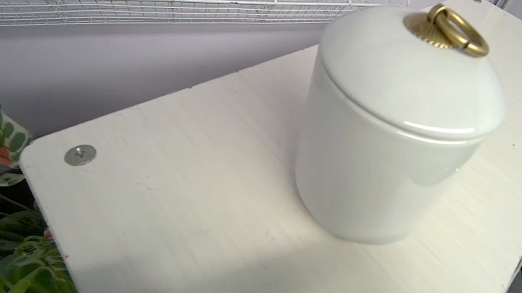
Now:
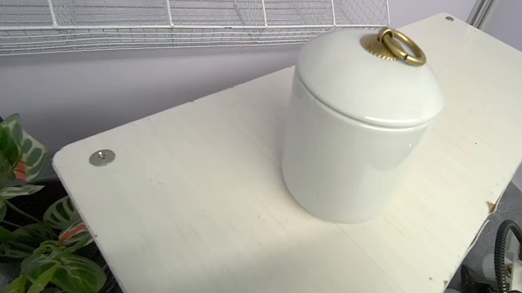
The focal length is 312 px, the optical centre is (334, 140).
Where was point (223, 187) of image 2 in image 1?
[224, 195]
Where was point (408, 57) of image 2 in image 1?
[469, 45]
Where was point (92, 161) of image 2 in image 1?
[67, 159]
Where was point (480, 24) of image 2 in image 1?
[503, 7]
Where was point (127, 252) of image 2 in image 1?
[105, 278]
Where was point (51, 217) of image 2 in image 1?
hidden
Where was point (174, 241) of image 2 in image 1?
[164, 263]
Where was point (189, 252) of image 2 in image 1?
[182, 278]
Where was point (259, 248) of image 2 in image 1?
[267, 274]
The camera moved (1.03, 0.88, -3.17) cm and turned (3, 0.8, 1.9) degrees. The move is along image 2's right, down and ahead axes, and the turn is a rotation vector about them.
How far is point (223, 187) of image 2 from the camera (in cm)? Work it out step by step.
Match in image 1: (224, 195)
Lens distortion: small
Without the rotation = (224, 195) rotated by (-3, -0.8, -1.9) degrees = (220, 216)
Disparity in y = 216 - 187 = 29 px
Pixels from centre = 216 - 140 = 76 px
Depth = (focal length * move down - pixels from centre * move ahead) / disparity = (312 * 0.88 - 76 * (-3.17)) / 29 = (274.56 - (-240.92)) / 29 = 515.48 / 29 = 17.8 cm
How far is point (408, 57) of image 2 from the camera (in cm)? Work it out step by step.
Match in image 1: (469, 45)
Lens distortion: small, but non-square pixels can throw off triangulation
Estimated depth: about 13.9 cm
